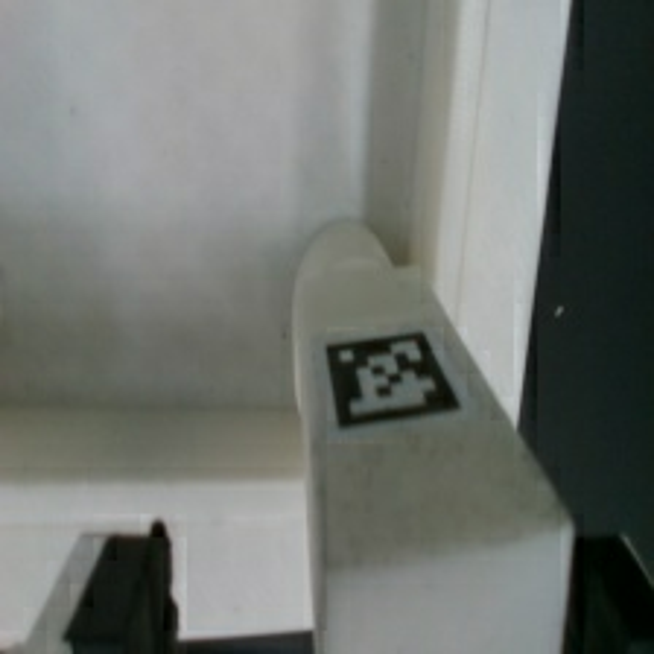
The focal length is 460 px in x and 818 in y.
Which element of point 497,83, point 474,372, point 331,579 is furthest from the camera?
point 497,83

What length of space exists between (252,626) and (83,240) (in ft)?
0.255

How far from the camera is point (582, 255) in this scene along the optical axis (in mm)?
153

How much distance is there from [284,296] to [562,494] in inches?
4.35

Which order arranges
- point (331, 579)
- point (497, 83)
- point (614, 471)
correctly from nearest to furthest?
point (331, 579) → point (497, 83) → point (614, 471)

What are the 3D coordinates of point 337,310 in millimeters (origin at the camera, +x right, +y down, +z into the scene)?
(1, -1, 103)

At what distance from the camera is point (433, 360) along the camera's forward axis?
0.288 ft

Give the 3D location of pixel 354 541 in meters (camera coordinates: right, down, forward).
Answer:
(0.003, 0.016, 0.060)

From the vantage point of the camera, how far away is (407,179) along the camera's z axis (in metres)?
0.139

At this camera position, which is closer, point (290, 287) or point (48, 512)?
point (48, 512)

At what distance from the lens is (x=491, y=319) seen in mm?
122

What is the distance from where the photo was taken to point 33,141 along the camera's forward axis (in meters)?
0.125

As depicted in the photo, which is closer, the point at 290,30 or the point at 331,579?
the point at 331,579

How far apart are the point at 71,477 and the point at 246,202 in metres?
0.061

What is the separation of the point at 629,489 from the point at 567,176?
75 millimetres

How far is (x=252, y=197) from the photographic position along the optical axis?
134 millimetres

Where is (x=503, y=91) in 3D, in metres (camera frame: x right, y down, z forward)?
(0.042, -0.031, 0.112)

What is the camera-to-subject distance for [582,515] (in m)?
0.172

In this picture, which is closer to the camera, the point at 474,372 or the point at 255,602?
the point at 474,372

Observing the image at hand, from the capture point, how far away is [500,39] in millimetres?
110

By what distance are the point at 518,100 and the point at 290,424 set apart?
80 millimetres

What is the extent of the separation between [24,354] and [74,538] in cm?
3.7

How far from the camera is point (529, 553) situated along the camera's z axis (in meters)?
0.060
